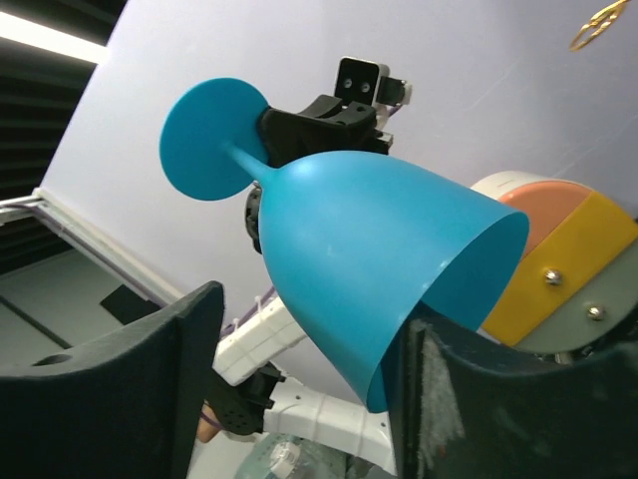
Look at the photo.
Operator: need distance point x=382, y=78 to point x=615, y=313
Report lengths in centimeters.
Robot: 44.2 cm
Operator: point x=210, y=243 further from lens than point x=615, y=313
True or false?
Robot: true
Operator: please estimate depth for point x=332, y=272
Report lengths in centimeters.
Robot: 12.4 cm
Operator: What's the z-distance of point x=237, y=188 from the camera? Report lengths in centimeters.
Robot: 25.2 cm
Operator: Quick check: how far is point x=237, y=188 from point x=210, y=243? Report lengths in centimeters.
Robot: 59.2 cm
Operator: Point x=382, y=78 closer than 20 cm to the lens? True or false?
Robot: false
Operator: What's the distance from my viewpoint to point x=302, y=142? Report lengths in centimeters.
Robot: 26.2 cm
